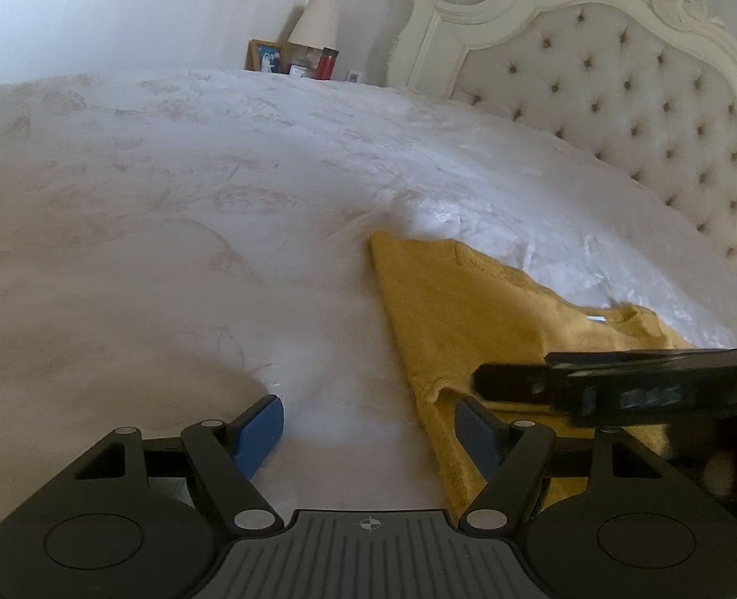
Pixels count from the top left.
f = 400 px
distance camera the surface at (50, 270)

5.6 inches.

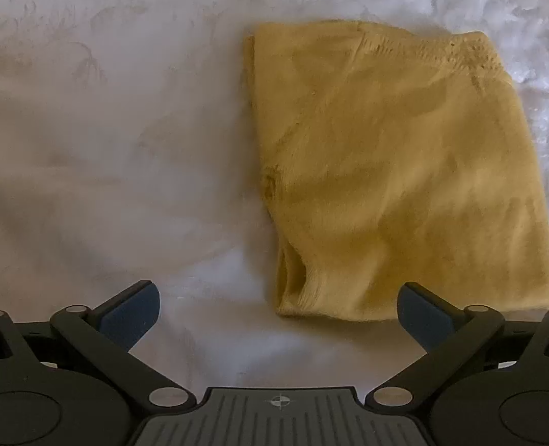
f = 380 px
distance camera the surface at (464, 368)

2.8 inches.

